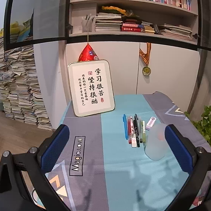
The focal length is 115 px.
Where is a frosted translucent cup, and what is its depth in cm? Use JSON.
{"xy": [156, 142], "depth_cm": 26.9}
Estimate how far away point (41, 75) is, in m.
0.719
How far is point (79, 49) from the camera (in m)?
0.714
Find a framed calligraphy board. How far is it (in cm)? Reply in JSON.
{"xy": [92, 88], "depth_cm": 50.2}
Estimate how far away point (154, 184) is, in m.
0.223
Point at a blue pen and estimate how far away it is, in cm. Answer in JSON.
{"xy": [125, 126], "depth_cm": 43.5}
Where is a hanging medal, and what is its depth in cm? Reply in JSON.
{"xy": [146, 70], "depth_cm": 78.3}
